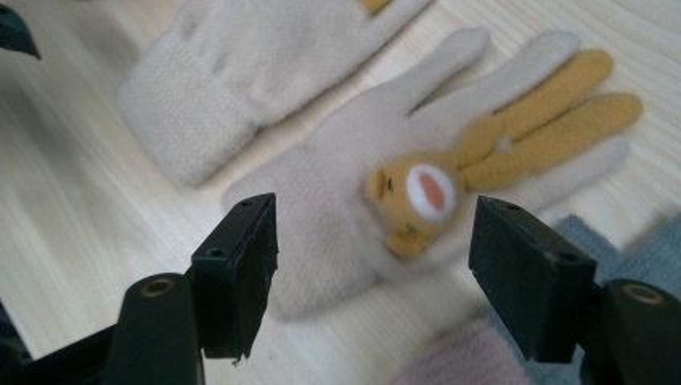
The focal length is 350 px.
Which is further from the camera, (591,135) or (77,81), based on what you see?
(77,81)

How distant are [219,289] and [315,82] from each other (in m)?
0.14

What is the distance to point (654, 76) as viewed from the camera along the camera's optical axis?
0.576 ft

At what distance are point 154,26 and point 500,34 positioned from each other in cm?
21.0

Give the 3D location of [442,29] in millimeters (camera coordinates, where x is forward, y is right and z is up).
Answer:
(197, 58, 92)

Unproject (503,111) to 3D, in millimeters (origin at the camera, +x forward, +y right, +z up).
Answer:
(171, 80, 40)

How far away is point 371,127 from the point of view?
0.18 m

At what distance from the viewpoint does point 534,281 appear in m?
0.07

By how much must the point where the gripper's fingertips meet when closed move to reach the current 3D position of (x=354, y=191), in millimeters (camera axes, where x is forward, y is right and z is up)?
(55, -2, 7)

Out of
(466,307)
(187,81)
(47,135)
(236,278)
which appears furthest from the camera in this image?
(47,135)

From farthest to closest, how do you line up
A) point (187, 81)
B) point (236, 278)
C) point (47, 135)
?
point (47, 135)
point (187, 81)
point (236, 278)

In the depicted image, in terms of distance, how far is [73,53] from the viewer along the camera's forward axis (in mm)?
224

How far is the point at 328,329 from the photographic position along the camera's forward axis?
16.4 centimetres

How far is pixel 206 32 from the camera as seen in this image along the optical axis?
0.599 feet

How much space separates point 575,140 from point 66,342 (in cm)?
27.1

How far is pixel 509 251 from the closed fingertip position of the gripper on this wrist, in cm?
4.5

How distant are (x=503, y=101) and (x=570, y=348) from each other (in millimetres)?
133

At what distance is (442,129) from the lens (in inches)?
6.87

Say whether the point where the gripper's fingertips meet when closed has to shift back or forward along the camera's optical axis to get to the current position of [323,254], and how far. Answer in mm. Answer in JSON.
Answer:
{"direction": "forward", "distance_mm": 49}

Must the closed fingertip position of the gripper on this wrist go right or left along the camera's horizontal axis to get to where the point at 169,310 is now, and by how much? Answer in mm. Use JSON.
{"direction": "left", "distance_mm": 38}

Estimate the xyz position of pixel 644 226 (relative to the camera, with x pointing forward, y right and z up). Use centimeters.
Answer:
(15.9, 14.0, -1.6)

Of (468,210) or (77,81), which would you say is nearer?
(468,210)

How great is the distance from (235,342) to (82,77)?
0.755ft

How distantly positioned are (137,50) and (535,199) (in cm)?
24.6

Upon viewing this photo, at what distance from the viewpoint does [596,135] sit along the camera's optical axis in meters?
0.16

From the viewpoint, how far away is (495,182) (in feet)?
0.53

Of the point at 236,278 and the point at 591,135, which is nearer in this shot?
the point at 236,278
